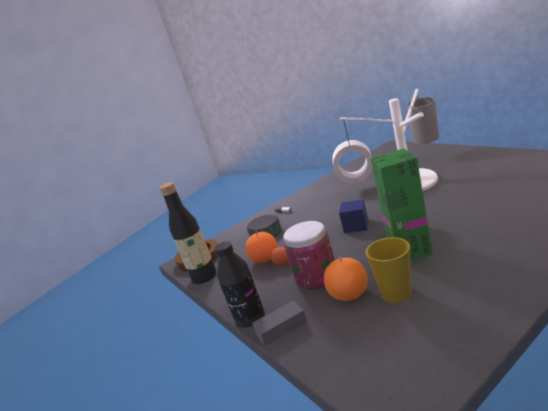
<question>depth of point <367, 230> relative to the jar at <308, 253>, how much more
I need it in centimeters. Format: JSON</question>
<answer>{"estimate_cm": 18.4}</answer>
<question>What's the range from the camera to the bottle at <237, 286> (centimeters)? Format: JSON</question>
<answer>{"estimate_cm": 73.4}</answer>
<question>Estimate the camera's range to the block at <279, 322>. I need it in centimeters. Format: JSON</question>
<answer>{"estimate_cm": 71.0}</answer>
